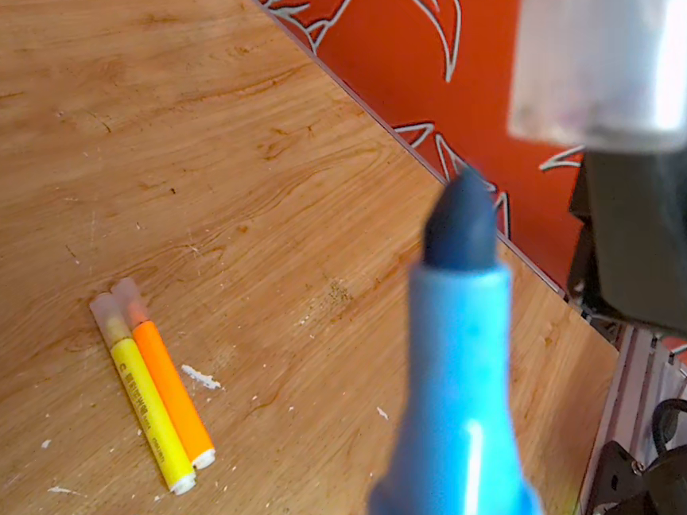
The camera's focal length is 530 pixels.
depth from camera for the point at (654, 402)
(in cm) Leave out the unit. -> 58.3
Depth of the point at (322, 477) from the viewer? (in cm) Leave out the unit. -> 39.0
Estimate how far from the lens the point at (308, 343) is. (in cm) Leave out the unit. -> 44.9
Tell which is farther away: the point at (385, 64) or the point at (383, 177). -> point at (385, 64)
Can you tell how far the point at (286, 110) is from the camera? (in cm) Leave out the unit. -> 61.1
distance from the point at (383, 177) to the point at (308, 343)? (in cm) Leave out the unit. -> 23.6
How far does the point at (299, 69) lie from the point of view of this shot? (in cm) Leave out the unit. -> 66.7
